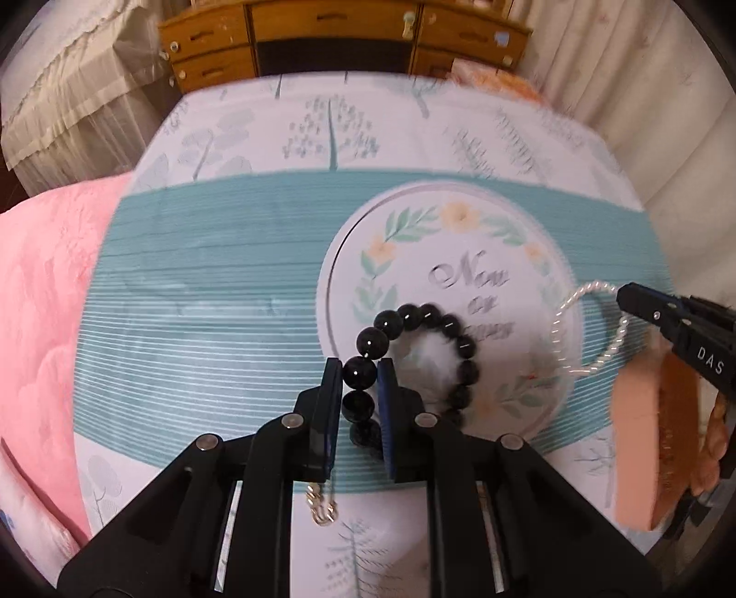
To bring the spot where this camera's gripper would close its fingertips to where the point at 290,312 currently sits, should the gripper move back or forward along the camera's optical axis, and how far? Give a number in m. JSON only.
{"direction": "forward", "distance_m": 0.041}

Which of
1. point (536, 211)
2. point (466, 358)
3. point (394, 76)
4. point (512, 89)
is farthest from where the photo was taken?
point (512, 89)

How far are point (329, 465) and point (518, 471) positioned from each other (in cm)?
5.3

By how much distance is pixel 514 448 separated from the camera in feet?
0.203

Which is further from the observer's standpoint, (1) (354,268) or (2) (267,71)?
(2) (267,71)

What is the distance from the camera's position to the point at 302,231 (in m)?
0.194

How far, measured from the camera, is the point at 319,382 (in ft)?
0.513

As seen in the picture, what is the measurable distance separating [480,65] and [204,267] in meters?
0.864

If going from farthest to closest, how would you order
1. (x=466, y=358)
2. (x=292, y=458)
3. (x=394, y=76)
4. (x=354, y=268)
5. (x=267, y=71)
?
1. (x=267, y=71)
2. (x=394, y=76)
3. (x=354, y=268)
4. (x=466, y=358)
5. (x=292, y=458)

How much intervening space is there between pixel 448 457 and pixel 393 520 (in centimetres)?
11.2

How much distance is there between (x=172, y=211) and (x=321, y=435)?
225 mm

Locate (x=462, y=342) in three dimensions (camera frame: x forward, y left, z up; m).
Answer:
(0.162, -0.062, -0.033)

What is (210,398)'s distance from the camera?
5.83 inches

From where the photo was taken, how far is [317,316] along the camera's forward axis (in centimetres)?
17.2

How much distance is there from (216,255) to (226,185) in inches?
2.72

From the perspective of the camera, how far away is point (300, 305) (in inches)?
6.83

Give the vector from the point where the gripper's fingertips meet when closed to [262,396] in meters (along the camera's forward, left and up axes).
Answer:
(0.021, 0.058, -0.029)

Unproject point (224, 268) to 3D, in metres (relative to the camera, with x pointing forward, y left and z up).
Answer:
(0.181, 0.095, 0.014)

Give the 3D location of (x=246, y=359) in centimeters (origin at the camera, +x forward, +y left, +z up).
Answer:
(15.9, 7.0, -4.3)

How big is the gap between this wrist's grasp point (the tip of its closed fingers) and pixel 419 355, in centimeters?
5.0

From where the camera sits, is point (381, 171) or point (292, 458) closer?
point (292, 458)

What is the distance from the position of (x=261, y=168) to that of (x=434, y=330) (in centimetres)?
19.0

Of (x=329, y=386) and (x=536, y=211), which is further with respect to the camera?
(x=536, y=211)

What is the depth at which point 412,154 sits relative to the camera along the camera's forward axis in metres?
0.231

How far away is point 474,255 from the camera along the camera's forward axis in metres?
0.194

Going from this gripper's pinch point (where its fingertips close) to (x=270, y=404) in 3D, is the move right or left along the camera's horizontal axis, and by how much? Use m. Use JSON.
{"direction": "left", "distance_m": 0.053}

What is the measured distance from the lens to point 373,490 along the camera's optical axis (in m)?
0.133
